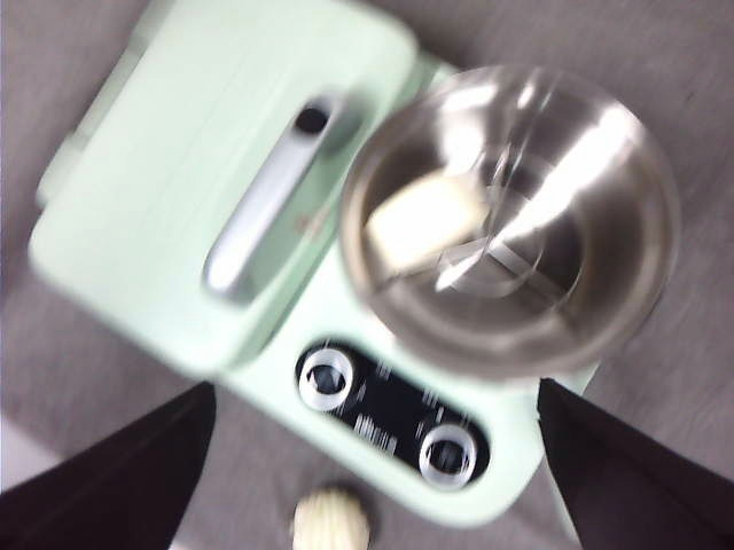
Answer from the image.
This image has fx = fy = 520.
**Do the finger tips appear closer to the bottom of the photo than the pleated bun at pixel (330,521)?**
no

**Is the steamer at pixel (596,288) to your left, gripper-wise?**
no

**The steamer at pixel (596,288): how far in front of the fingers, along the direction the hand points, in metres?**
roughly 0.128 m

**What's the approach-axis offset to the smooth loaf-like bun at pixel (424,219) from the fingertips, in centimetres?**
roughly 14.3 cm

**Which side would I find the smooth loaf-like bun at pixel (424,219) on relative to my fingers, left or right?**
right

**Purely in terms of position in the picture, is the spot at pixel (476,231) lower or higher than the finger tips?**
higher

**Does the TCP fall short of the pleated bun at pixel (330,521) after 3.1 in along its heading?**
yes

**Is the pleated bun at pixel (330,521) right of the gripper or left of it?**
left

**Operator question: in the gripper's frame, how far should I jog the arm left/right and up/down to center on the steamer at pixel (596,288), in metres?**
right by 0.107 m and down by 0.026 m

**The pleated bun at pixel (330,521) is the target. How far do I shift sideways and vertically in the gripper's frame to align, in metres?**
left by 0.031 m and down by 0.212 m

